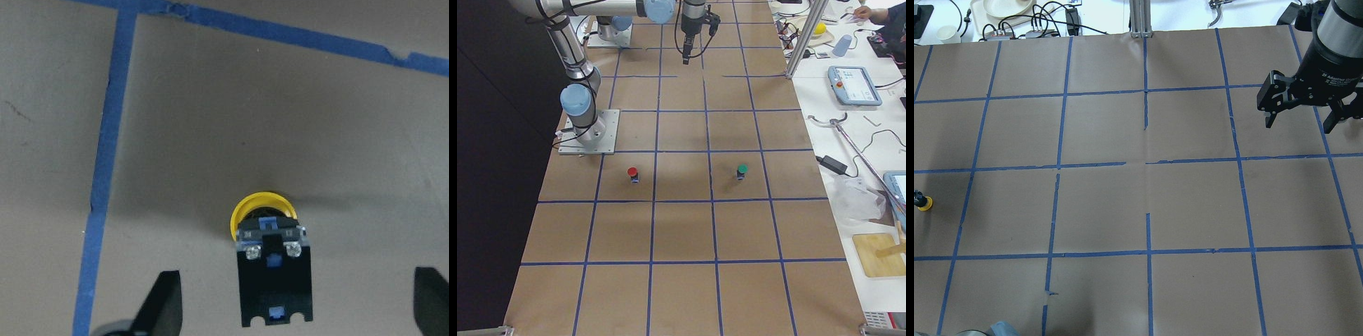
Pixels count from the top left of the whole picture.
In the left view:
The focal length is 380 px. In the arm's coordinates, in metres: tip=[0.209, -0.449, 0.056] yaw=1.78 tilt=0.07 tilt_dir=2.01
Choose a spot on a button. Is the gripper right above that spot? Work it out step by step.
Button: at (271, 271)
Spot straight below the gripper: (295, 276)
Error right in the picture ≈ -0.010 m
Error up in the picture ≈ 0.005 m
Picture right, in the arm's axes = (cos(yaw), sin(yaw)) = (cos(1.78), sin(1.78)) = (-0.208, 0.978)
Picture up, in the arm's axes = (-sin(yaw), cos(yaw)) = (-0.978, -0.208)
Move = error right × picture right + error up × picture up = -0.010 × (-0.208, 0.978) + 0.005 × (-0.978, -0.208) = (-0.003, -0.011) m
Target = tip + move = (0.209, -0.449) + (-0.003, -0.011) = (0.206, -0.460) m
Length of the move = √((-0.003)² + (-0.011)²) = 0.011 m
Lined up (within 0.02 m)? 0.011 < 0.02, so yes
